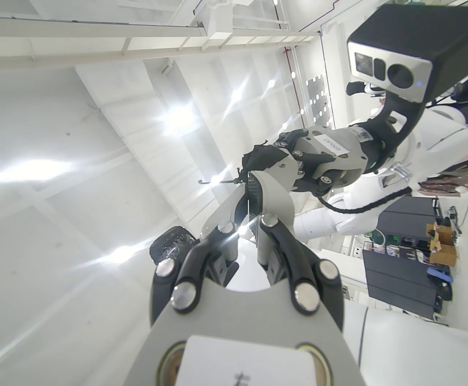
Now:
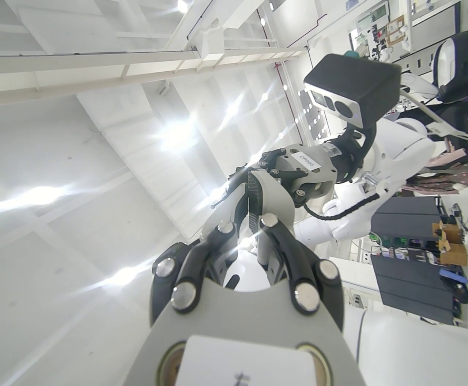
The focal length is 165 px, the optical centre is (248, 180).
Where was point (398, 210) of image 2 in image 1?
[394, 208]
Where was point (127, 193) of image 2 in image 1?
[126, 174]
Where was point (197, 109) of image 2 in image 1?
[201, 92]
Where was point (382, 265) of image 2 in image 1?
[373, 260]
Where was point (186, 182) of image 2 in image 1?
[186, 167]
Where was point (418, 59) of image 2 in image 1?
hidden
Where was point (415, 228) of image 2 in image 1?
[409, 227]
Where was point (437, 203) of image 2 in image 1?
[433, 205]
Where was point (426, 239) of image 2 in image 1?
[419, 239]
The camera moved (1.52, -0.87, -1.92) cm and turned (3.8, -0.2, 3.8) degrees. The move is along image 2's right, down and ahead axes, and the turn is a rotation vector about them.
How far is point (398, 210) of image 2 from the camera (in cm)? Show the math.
Same point in image 1: (394, 208)
Lens distortion: small
Corrected for the turn = (394, 208) rotated by (-3.8, 0.2, -3.8) degrees = (399, 210)
Disparity in x = 399 - 398 = 1 px, too small to triangulate
Depth ≈ 400.8 cm
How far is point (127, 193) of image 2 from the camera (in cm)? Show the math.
Same point in image 1: (126, 174)
Lens distortion: small
Corrected for the turn = (126, 174) rotated by (-3.8, 0.2, -3.8) degrees = (127, 193)
Disparity in x = 127 - 127 = 0 px, too small to triangulate
Depth ≈ 393.2 cm
